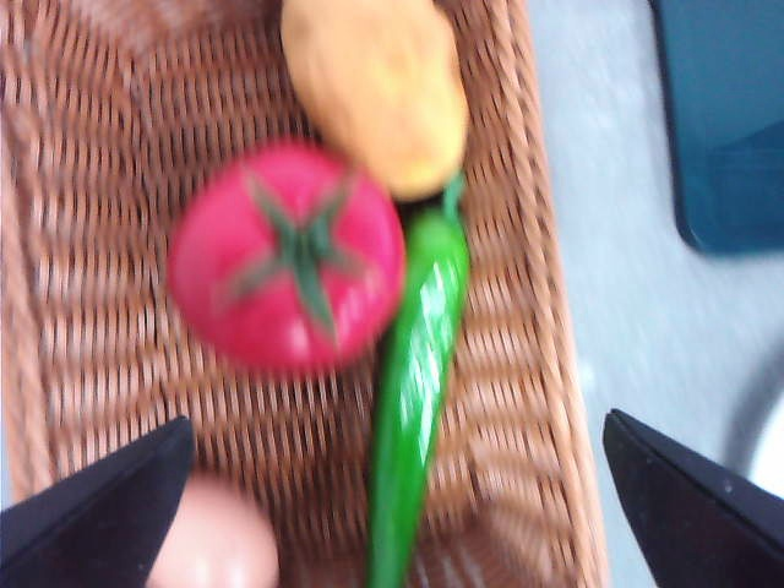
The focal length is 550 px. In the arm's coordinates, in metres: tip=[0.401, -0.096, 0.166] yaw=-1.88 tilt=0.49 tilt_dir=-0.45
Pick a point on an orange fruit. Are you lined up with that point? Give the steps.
Orange fruit: pixel (374, 87)
Going straight down, the gripper lands at: (385, 399)
Offset right in the picture ≈ -0.005 m
Offset up in the picture ≈ 0.113 m
Picture right, in the arm's axes = (cos(yaw), sin(yaw)) = (cos(-1.88), sin(-1.88)) = (-0.304, -0.953)
Picture up, in the arm's axes = (-sin(yaw), cos(yaw)) = (0.953, -0.304)
Move = offset right × picture right + offset up × picture up = -0.005 × (-0.304, -0.953) + 0.113 × (0.953, -0.304) = (0.109, -0.030) m
New position = tip + move = (0.401, -0.096) + (0.109, -0.030) = (0.510, -0.126) m
Length of the move = √(0.109² + (-0.030)²) = 0.113 m
Lined up (within 0.02 m)? 0.113 ≥ 0.02, so no
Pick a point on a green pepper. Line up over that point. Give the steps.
Green pepper: pixel (417, 368)
Going straight down, the gripper lands at: (385, 399)
Offset right in the picture ≈ 0.013 m
Offset up in the picture ≈ 0.013 m
Picture right, in the arm's axes = (cos(yaw), sin(yaw)) = (cos(-1.88), sin(-1.88)) = (-0.304, -0.953)
Picture up, in the arm's axes = (-sin(yaw), cos(yaw)) = (0.953, -0.304)
Move = offset right × picture right + offset up × picture up = 0.013 × (-0.304, -0.953) + 0.013 × (0.953, -0.304) = (0.008, -0.016) m
New position = tip + move = (0.401, -0.096) + (0.008, -0.016) = (0.409, -0.112) m
Length of the move = √(0.008² + (-0.016)²) = 0.018 m
Lined up to begin with (within 0.02 m)? 0.018 < 0.02, so yes
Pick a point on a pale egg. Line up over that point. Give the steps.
Pale egg: pixel (214, 539)
Going straight down, the gripper lands at: (385, 399)
Offset right in the picture ≈ -0.063 m
Offset up in the picture ≈ -0.049 m
Picture right, in the arm's axes = (cos(yaw), sin(yaw)) = (cos(-1.88), sin(-1.88)) = (-0.304, -0.953)
Picture up, in the arm's axes = (-sin(yaw), cos(yaw)) = (0.953, -0.304)
Move = offset right × picture right + offset up × picture up = -0.063 × (-0.304, -0.953) + (-0.049) × (0.953, -0.304) = (-0.028, 0.075) m
New position = tip + move = (0.401, -0.096) + (-0.028, 0.075) = (0.373, -0.021) m
Length of the move = √((-0.028)² + 0.075²) = 0.080 m
Lined up to begin with (within 0.02 m)? 0.080 ≥ 0.02, so no
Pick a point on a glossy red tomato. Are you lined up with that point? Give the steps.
Glossy red tomato: pixel (288, 254)
Going straight down, the gripper lands at: (385, 399)
Offset right in the picture ≈ -0.033 m
Offset up in the picture ≈ 0.050 m
Picture right, in the arm's axes = (cos(yaw), sin(yaw)) = (cos(-1.88), sin(-1.88)) = (-0.304, -0.953)
Picture up, in the arm's axes = (-sin(yaw), cos(yaw)) = (0.953, -0.304)
Move = offset right × picture right + offset up × picture up = -0.033 × (-0.304, -0.953) + 0.050 × (0.953, -0.304) = (0.058, 0.016) m
New position = tip + move = (0.401, -0.096) + (0.058, 0.016) = (0.459, -0.080) m
Length of the move = √(0.058² + 0.016²) = 0.060 m
Lined up (within 0.02 m)? 0.060 ≥ 0.02, so no
